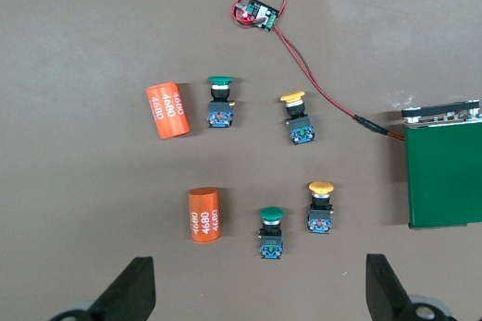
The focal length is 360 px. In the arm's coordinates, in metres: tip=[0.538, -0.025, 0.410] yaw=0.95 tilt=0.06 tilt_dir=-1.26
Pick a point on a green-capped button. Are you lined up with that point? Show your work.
Green-capped button: at (270, 214)
Where the gripper would land: (288, 130)
Gap right in the image ≈ -0.030 m
Gap up in the image ≈ -0.128 m
Image right, in the arm's axes = (cos(yaw), sin(yaw)) = (cos(0.95), sin(0.95)) = (0.582, 0.813)
Image up, in the arm's axes = (-sin(yaw), cos(yaw)) = (-0.813, 0.582)
Move = gap right × image right + gap up × image up = -0.030 × (0.582, 0.813) + (-0.128) × (-0.813, 0.582) = (0.087, -0.099) m
New position = tip + move = (0.538, -0.025) + (0.087, -0.099) = (0.625, -0.124) m
Distance to move = √(0.087² + (-0.099)²) = 0.132 m
Lined up (within 0.02 m)? 0.132 ≥ 0.02, so no
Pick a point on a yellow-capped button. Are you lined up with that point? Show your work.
Yellow-capped button: at (320, 188)
Where the gripper would land: (288, 130)
Gap right in the image ≈ 0.049 m
Gap up in the image ≈ -0.088 m
Image right, in the arm's axes = (cos(yaw), sin(yaw)) = (cos(0.95), sin(0.95)) = (0.582, 0.813)
Image up, in the arm's axes = (-sin(yaw), cos(yaw)) = (-0.813, 0.582)
Move = gap right × image right + gap up × image up = 0.049 × (0.582, 0.813) + (-0.088) × (-0.813, 0.582) = (0.100, -0.011) m
New position = tip + move = (0.538, -0.025) + (0.100, -0.011) = (0.638, -0.036) m
Distance to move = √(0.100² + (-0.011)²) = 0.101 m
Lined up (within 0.02 m)? 0.101 ≥ 0.02, so no
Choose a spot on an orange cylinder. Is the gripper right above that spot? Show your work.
Orange cylinder: at (166, 103)
Where the gripper would land: (288, 130)
Gap right in the image ≈ -0.182 m
Gap up in the image ≈ 0.052 m
Image right, in the arm's axes = (cos(yaw), sin(yaw)) = (cos(0.95), sin(0.95)) = (0.582, 0.813)
Image up, in the arm's axes = (-sin(yaw), cos(yaw)) = (-0.813, 0.582)
Move = gap right × image right + gap up × image up = -0.182 × (0.582, 0.813) + 0.052 × (-0.813, 0.582) = (-0.148, -0.118) m
New position = tip + move = (0.538, -0.025) + (-0.148, -0.118) = (0.390, -0.143) m
Distance to move = √((-0.148)² + (-0.118)²) = 0.189 m
Lined up (within 0.02 m)? 0.189 ≥ 0.02, so no
